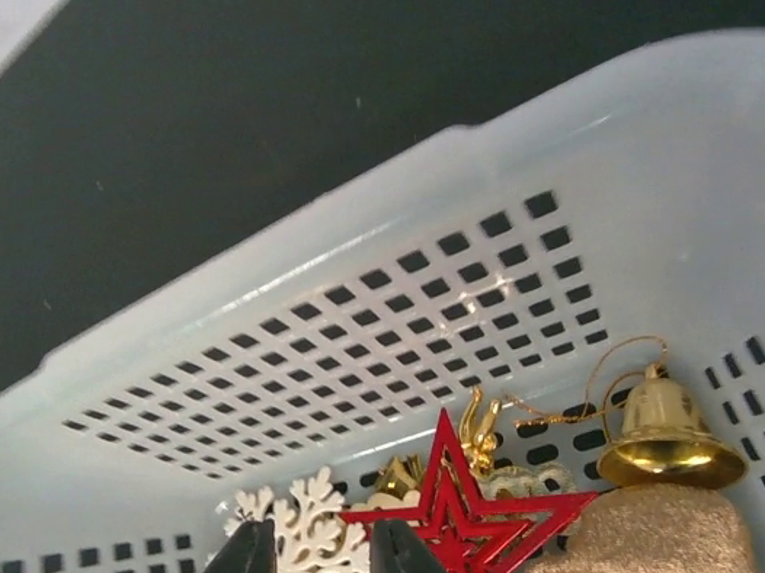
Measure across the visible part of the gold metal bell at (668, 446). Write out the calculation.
True size: about 2.8 cm
Edge pixels: (628, 484), (701, 416)
Apparent size = sqrt((701 - 628)^2 + (484 - 416)^2) = 100 px
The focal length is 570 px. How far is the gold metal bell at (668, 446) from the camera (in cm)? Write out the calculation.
Depth = focal length * true size / apparent size = 570 * 2.8 / 100 = 16.0 cm
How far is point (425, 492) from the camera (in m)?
0.196
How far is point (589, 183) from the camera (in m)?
0.121
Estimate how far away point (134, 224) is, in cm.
33.4
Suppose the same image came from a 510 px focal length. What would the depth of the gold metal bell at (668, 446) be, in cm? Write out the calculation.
Depth = focal length * true size / apparent size = 510 * 2.8 / 100 = 14.3 cm
